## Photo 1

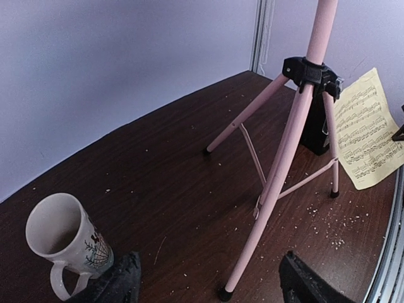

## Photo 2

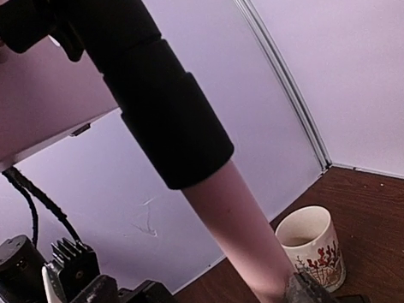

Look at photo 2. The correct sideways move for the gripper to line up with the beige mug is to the right.
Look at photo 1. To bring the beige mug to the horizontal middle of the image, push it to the right.
